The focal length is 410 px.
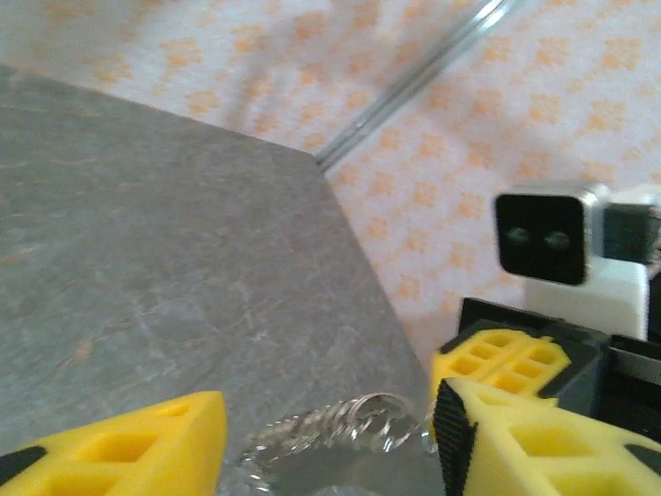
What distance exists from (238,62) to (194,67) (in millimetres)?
64

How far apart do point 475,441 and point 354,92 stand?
784 millimetres

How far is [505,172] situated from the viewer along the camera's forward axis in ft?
2.339

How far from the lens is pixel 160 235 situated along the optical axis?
1.577 feet

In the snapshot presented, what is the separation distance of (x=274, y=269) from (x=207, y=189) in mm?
150

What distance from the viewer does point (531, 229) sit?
18.1 centimetres

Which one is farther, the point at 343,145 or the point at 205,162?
the point at 343,145

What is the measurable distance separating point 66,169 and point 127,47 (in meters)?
0.183

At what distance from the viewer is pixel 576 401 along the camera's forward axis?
144 millimetres

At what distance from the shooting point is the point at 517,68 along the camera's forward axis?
0.699 metres

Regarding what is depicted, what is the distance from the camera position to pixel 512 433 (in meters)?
0.069

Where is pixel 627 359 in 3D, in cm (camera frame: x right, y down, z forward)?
(12.6, 4.6, 16.8)

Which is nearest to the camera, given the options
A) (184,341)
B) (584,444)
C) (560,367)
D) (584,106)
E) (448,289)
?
(584,444)

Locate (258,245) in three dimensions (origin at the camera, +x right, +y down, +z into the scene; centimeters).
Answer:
(-9.9, -0.5, 60.1)

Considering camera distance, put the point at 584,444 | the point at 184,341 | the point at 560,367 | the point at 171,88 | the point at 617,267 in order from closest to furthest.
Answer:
the point at 584,444, the point at 560,367, the point at 617,267, the point at 184,341, the point at 171,88

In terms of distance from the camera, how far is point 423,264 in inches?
31.59

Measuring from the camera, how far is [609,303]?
0.593 ft

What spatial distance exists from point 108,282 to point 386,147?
0.616 metres

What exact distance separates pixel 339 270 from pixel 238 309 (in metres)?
0.263

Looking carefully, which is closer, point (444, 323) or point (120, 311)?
point (120, 311)

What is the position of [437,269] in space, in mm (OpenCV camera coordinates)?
(217, 39, 786)

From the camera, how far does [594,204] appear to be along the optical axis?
0.162 metres

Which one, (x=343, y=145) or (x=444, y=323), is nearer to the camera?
(x=444, y=323)
